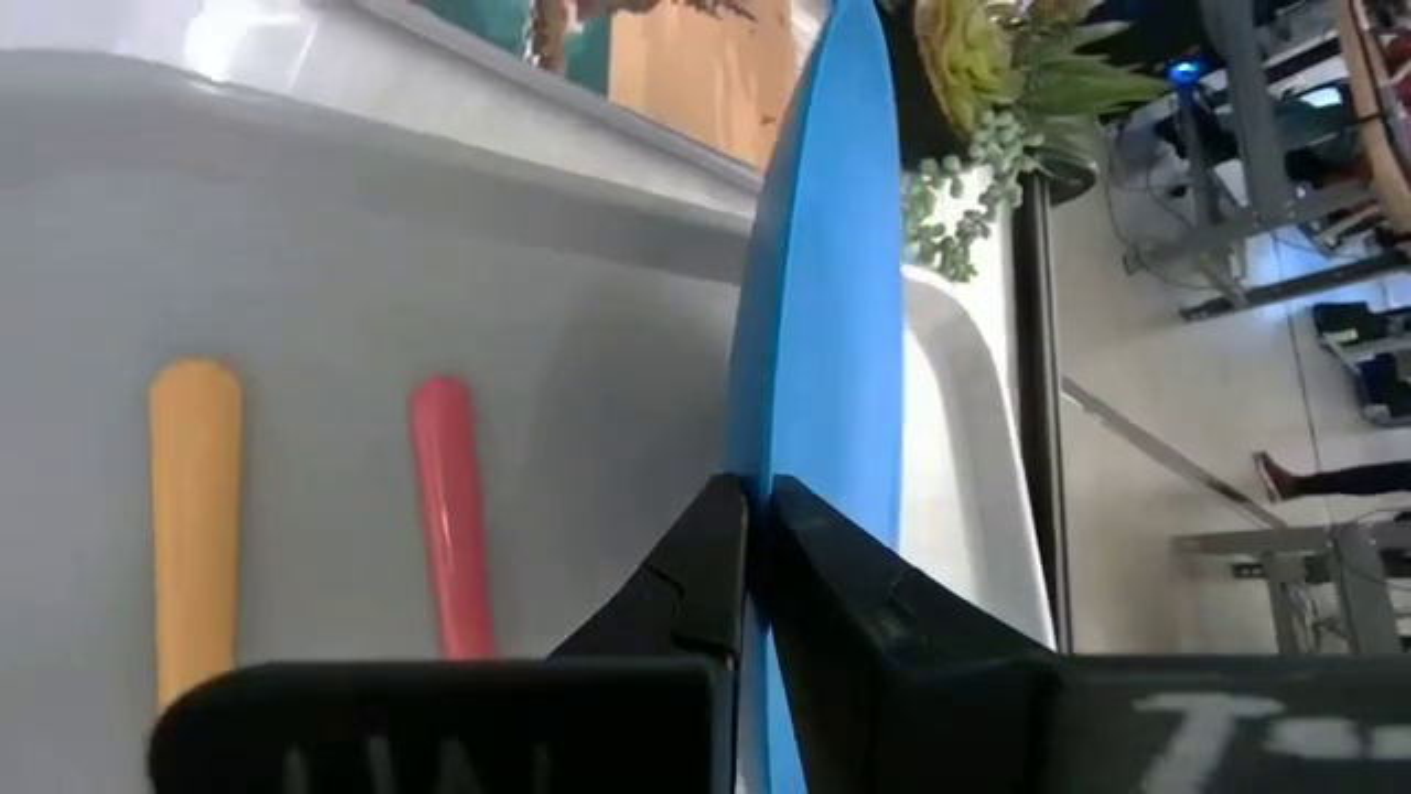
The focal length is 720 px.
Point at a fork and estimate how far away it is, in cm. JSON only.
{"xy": [453, 519], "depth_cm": 21.4}
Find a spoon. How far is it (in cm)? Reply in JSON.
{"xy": [197, 530], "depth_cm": 17.3}
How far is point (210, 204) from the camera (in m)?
0.20
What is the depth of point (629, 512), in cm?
25.9
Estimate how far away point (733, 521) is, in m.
0.09
